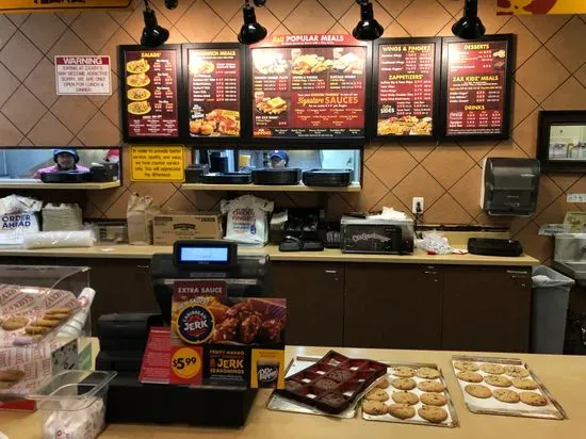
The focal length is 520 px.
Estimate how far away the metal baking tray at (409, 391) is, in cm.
148.1
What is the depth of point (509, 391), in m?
1.527
